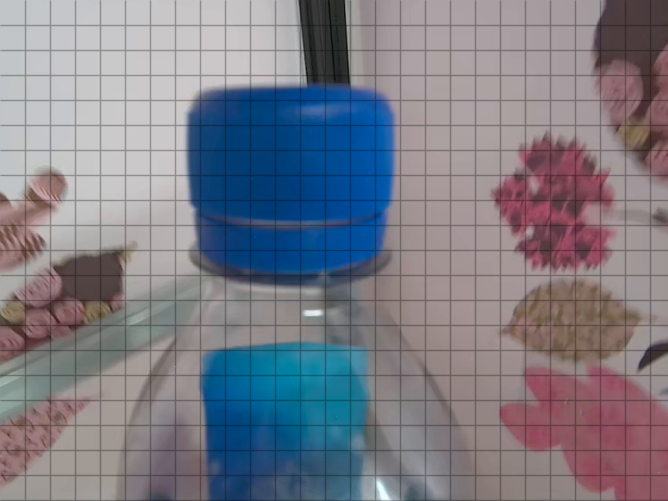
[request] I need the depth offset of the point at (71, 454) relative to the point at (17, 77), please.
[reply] The point at (71, 454) is farther by 11.8 centimeters.
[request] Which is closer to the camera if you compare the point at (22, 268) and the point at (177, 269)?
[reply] The point at (22, 268), it seems.
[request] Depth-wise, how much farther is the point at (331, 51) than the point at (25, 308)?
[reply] The gap is 6.8 centimeters.
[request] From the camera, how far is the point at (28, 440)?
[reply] Estimated at 36.5 centimeters.
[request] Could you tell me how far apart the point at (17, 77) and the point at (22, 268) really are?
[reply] Straight line: 13.1 centimeters.
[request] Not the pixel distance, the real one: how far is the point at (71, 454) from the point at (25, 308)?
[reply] Looks like 15.7 centimeters.
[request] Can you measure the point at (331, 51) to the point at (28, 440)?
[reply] That's roughly 42.3 centimeters.
